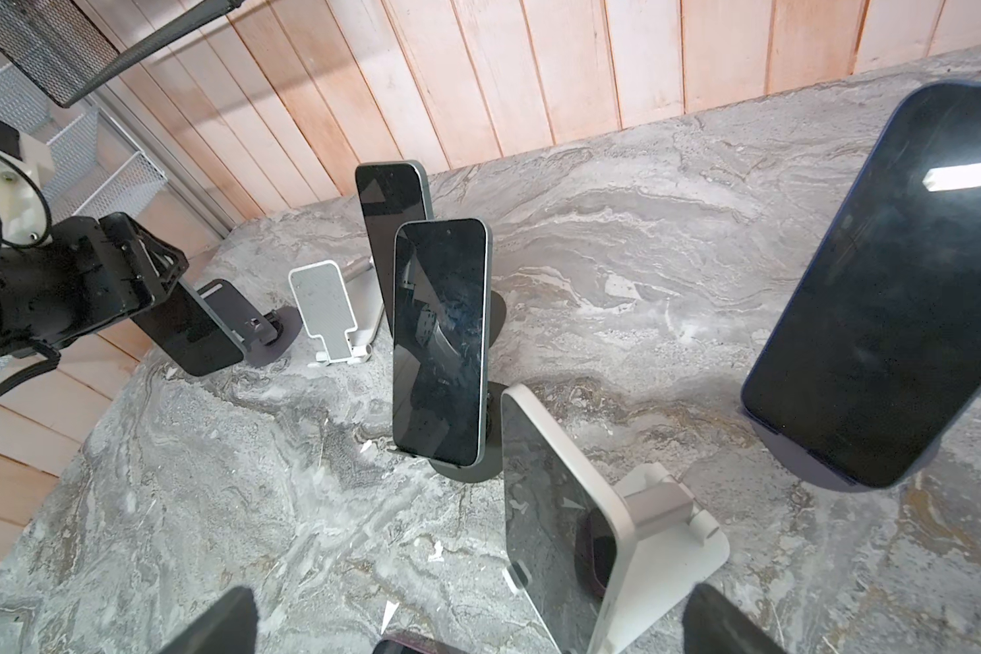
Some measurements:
(1) is the gripper more than 2 inches off target relative to the rectangular phone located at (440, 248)?
A: Yes
B: No
Solution: B
(2) To bring the white phone stand located at (338, 300) into line with the stationary gripper, toward which side of the picture should it be moved?
A: right
B: left
Solution: A
(3) Relative to where the rectangular phone is, is the white phone stand located at (338, 300) closer to the lens or farther from it?
A: closer
B: farther
Solution: B
